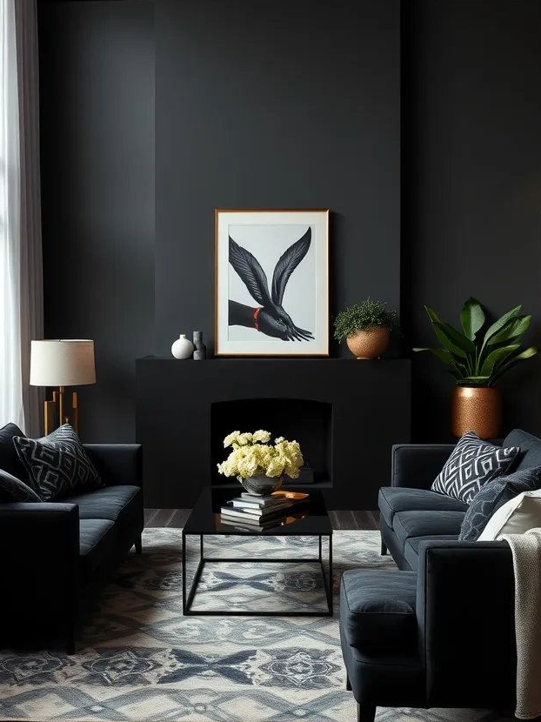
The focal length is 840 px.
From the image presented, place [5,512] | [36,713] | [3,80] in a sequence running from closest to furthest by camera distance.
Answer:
[36,713], [5,512], [3,80]

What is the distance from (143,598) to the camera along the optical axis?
410cm

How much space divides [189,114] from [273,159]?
0.73m

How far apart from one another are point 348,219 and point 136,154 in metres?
1.83

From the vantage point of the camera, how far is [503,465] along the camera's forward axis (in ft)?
13.8

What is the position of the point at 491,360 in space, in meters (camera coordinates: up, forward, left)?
(0.00, 6.25, -1.64)

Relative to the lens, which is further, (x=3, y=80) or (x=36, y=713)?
(x=3, y=80)

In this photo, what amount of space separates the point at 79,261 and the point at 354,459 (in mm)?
2762

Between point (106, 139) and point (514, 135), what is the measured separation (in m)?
3.24

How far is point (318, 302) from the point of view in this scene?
21.0ft

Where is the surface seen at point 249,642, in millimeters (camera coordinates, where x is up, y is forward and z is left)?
(-1198, 3538, 91)

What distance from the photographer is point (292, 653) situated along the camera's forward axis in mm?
3410

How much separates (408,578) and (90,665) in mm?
1300

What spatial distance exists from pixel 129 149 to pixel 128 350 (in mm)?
1632

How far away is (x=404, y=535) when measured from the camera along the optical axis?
3.96 m

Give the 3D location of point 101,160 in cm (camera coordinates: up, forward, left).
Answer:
(163, 682, 138)

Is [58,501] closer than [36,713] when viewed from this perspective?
No

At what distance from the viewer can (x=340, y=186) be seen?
6419 millimetres

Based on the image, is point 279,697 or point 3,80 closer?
point 279,697

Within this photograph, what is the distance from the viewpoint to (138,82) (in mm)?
6813

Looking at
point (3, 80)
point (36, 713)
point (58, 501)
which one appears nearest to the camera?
point (36, 713)

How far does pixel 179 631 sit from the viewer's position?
366cm

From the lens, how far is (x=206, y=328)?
646 centimetres
